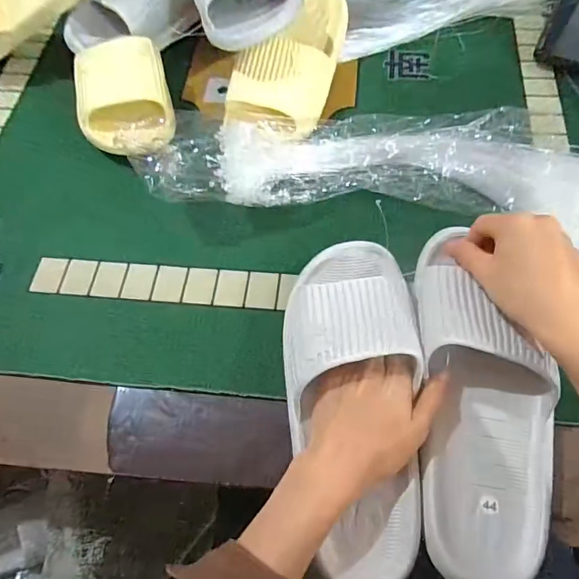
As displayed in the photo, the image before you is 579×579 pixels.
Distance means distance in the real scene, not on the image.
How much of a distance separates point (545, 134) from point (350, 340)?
0.373m

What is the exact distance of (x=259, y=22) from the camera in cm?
49.5

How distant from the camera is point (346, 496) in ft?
0.966

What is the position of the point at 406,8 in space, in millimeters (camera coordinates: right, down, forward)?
(161, -383, 611)

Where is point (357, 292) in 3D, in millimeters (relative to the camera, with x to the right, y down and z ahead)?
(58, 3, 368)

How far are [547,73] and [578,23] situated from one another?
94 mm

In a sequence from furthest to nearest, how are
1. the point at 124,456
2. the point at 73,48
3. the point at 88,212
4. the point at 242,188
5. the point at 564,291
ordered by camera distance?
1. the point at 88,212
2. the point at 73,48
3. the point at 242,188
4. the point at 124,456
5. the point at 564,291

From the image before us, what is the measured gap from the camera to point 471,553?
30.0 cm

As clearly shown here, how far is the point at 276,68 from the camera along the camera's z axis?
498mm

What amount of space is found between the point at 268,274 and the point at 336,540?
24.1 cm

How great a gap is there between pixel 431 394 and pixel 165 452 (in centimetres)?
22.3

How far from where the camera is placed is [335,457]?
305mm

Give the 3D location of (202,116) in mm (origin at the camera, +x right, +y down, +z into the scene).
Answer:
(-105, -210, 556)

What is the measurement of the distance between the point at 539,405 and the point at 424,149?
27.2 centimetres

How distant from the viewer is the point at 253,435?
1.208ft

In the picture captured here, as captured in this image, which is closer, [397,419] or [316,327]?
[397,419]

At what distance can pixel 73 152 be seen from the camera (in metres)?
0.645

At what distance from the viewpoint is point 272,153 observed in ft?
1.483

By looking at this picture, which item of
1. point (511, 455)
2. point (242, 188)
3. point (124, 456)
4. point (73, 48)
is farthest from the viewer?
point (73, 48)

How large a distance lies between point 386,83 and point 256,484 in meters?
0.485

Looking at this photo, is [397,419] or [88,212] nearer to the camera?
[397,419]

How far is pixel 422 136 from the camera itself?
459 mm

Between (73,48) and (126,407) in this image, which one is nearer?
(126,407)
